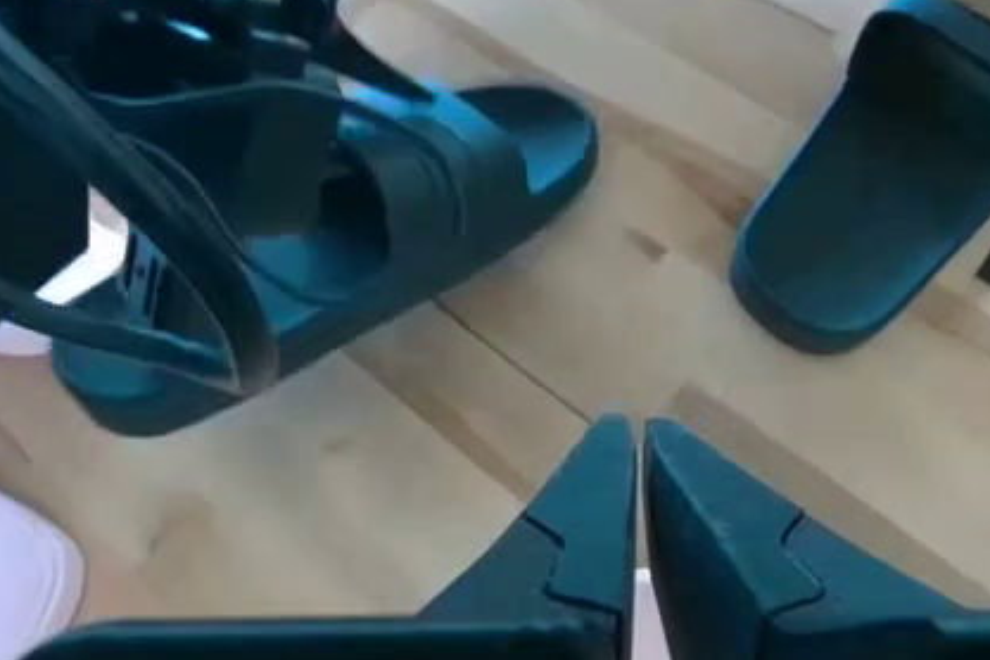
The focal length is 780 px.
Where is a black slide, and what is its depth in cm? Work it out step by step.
Pixel: (955, 105)
Edges: (816, 125), (974, 231)
Apparent size = √((974 - 816)² + (231 - 125)²) = 190 px
Actual size ≈ 7.9 cm
Depth = focal length · actual size / apparent size = 780 · 7.9 / 190 = 32.4 cm
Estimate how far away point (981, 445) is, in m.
0.32
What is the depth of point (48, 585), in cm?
32.3
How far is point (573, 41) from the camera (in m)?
0.41
